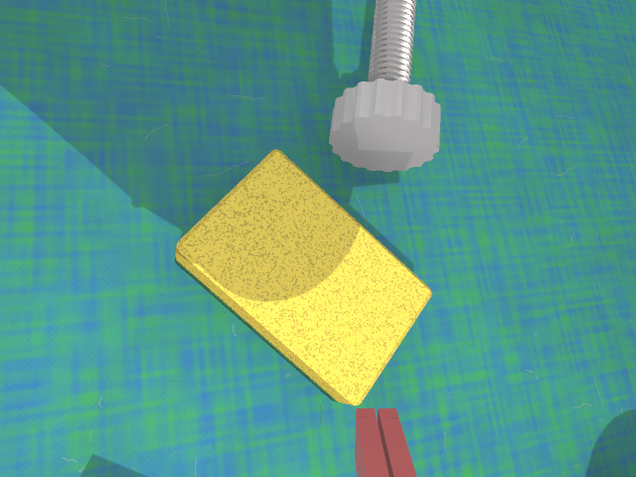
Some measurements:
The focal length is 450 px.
- three-part gripper move to the bolt at (388, 108) (mm; count right and down and forward as positive): [17, -67, 107]
- the sponge at (305, 277) lateral position vs fingertips (mm; use signs: + is right): -15
- fingertip distance (the spot at pixel (292, 318)) (mm): 81
- the spot at pixel (589, 437) left-right relation to gripper: right
- distance from fingertips to the spot at pixel (400, 346) (mm): 120
- gripper line to the sponge at (305, 277), vertical (wrist cam) (mm; use signs: + is down): -4
